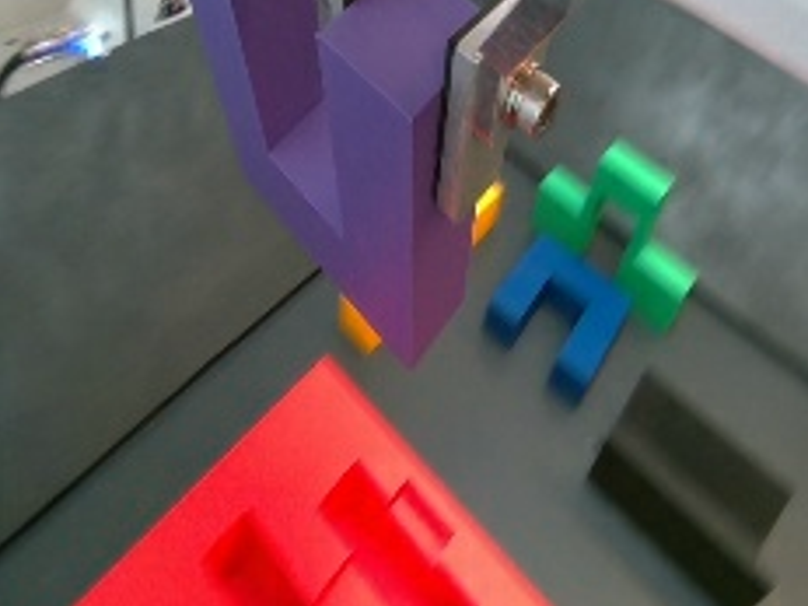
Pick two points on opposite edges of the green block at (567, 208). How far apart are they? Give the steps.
Actual size ≈ 6.1 cm
Opposite edges: (539, 193), (594, 223)
Size in the image = sqrt((594 - 539)^2 + (223 - 193)^2) = 63 px
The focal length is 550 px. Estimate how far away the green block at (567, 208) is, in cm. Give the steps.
Distance = focal length * actual size / size in the image = 550 * 6.1 / 63 = 53.3 cm
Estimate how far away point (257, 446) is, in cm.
37.2
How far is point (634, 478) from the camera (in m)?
0.402
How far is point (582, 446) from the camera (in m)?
0.456
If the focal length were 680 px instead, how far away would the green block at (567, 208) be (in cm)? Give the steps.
Distance = focal length * actual size / size in the image = 680 * 6.1 / 63 = 65.8 cm
